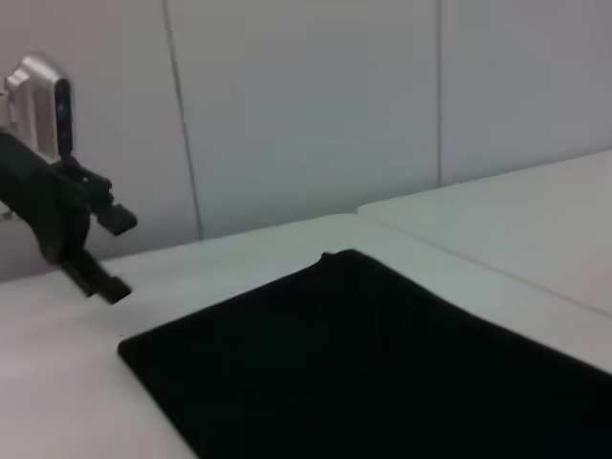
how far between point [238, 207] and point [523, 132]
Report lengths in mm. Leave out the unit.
517

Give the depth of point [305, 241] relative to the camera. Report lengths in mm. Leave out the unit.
723

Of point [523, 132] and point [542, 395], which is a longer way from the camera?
point [523, 132]

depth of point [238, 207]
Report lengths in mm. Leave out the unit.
828

